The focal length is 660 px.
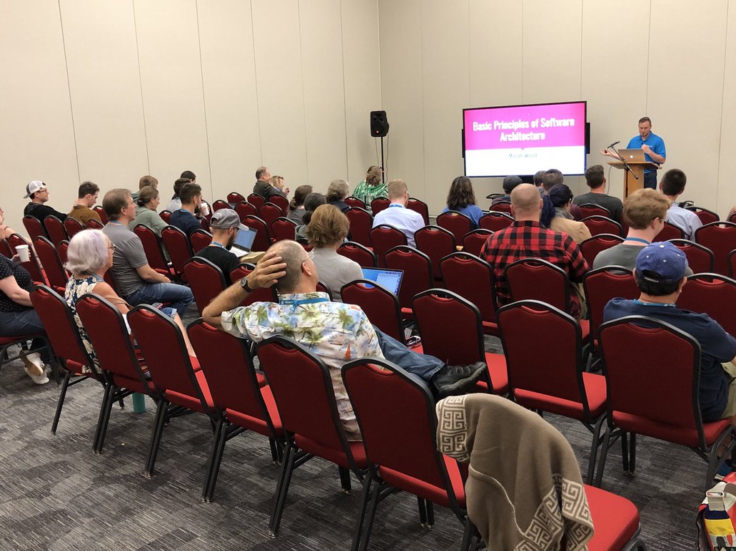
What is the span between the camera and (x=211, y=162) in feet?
41.9

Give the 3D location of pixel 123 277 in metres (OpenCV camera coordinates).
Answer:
(-2.13, 0.02, 5.71)

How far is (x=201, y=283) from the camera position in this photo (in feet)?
16.5

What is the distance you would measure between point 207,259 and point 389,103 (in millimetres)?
11448

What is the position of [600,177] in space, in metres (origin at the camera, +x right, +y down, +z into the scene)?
(2.65, -1.12, 7.51)

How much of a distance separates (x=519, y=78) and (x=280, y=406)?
38.8 ft

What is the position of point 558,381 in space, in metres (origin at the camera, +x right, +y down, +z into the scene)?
(0.92, 0.51, 3.18)

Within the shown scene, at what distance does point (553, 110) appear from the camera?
1252 centimetres

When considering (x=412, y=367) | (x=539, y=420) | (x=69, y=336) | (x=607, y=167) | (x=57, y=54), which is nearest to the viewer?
(x=539, y=420)

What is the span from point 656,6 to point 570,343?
10590 millimetres

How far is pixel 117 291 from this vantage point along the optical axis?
575 centimetres

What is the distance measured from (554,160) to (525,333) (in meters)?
10.1

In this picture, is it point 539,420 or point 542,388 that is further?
point 542,388

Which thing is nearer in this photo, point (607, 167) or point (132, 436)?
point (132, 436)

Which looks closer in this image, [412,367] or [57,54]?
[412,367]

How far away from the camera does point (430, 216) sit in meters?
14.6

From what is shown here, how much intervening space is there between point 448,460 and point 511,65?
12128 millimetres

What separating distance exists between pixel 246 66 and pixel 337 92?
2.40 m

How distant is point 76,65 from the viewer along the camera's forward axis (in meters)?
10.9

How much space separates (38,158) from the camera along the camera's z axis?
418 inches

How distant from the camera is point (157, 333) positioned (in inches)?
132

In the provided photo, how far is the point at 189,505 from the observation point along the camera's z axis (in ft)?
10.9

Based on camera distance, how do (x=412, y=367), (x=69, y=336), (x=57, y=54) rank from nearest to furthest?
(x=412, y=367) < (x=69, y=336) < (x=57, y=54)
